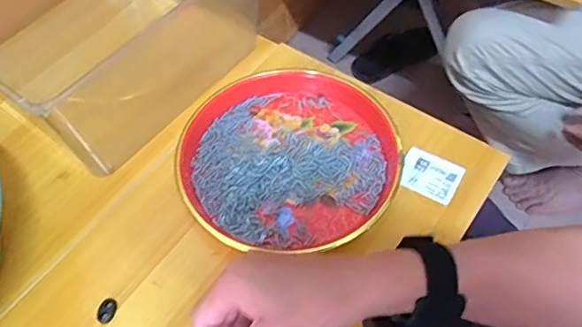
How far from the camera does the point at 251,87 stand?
597 mm

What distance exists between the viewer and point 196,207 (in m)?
0.518

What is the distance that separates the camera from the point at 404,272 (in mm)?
351

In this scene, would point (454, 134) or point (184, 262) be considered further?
point (454, 134)

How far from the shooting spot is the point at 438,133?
565 millimetres

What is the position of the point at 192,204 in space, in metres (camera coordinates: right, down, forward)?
(-0.094, 0.039, 0.511)

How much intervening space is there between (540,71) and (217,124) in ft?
1.503

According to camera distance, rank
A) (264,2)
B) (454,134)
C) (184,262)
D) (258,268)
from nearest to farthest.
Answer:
(258,268)
(184,262)
(454,134)
(264,2)

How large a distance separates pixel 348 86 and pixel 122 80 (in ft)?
0.813

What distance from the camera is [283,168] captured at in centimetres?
53.8

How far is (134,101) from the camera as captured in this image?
0.598 m

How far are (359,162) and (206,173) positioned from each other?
15.6 cm

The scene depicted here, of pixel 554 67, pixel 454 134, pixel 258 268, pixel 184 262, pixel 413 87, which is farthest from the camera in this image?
pixel 413 87

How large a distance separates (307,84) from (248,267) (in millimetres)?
292

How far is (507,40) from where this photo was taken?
733 millimetres

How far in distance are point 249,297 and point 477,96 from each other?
22.10 inches

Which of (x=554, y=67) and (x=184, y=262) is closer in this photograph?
(x=184, y=262)

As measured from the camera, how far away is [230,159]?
54.8cm

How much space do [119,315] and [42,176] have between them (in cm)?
18.1

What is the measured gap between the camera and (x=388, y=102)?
58.3 centimetres

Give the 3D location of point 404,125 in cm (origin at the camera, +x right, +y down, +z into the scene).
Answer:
(12.2, -4.1, 57.4)

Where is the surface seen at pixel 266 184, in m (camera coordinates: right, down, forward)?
(-0.024, 0.021, 0.528)
